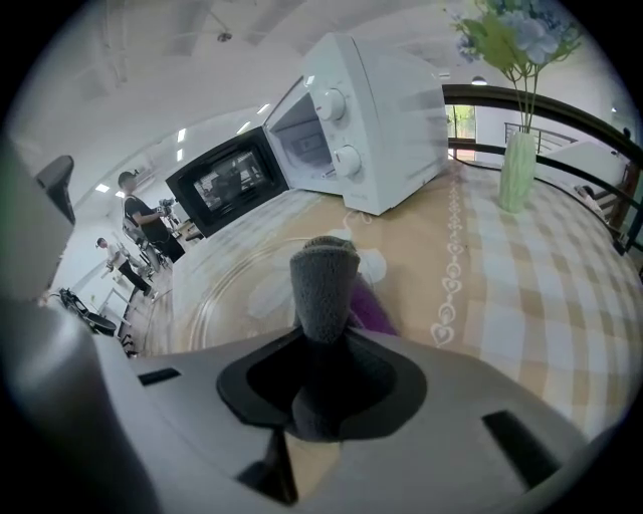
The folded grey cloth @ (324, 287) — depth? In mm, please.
About 76 millimeters

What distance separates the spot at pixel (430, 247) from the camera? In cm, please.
About 15.6 centimeters

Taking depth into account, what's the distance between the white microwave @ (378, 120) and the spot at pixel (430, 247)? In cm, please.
About 16.5 centimeters

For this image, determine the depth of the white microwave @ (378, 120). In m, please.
About 0.143 meters

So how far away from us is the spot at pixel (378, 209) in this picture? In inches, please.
About 8.1 inches

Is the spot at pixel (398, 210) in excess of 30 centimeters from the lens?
No

